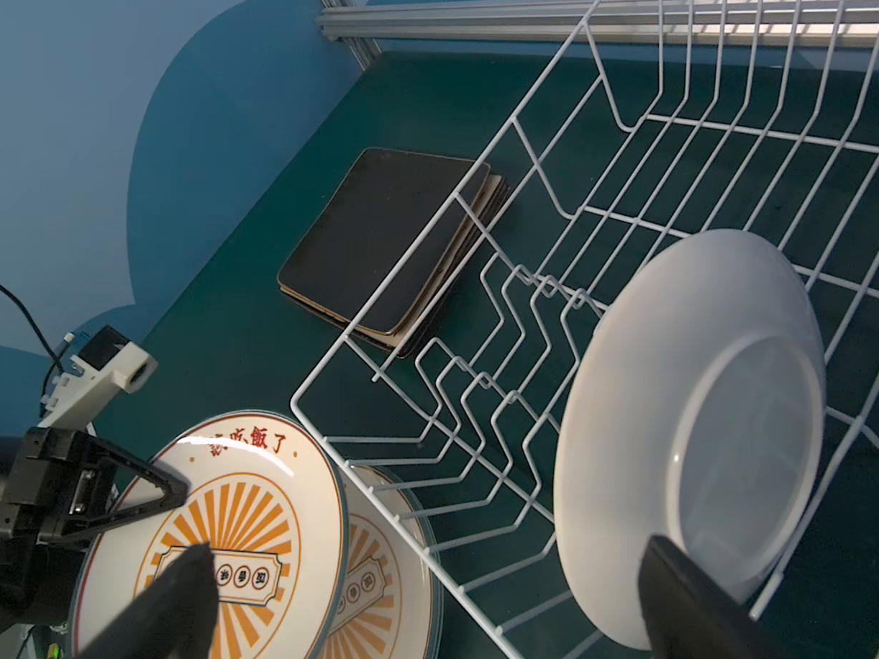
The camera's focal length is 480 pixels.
<question>Depth to the round plate located at (x=266, y=502), please.</question>
<answer>12.7in</answer>
<question>Need the left-right offset of the round plate located at (x=266, y=502) wrt the fingertips.</question>
<answer>left: 4.0in</answer>
